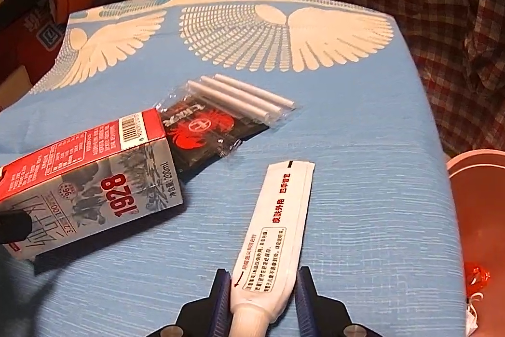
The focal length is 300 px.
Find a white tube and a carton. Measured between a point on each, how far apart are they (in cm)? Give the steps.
White tube: at (266, 265), depth ≈ 12.8 cm
Carton: at (113, 174), depth ≈ 13.7 cm
Gap across the image ≈ 8.8 cm
Depth gap = 13.7 − 12.8 = 0.9 cm
Distance = √(gap across the image² + depth gap²) = √(8.8² + 0.9²) = 8.8 cm
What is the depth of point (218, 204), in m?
0.171
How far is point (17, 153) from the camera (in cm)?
22.9
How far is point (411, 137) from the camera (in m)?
0.186
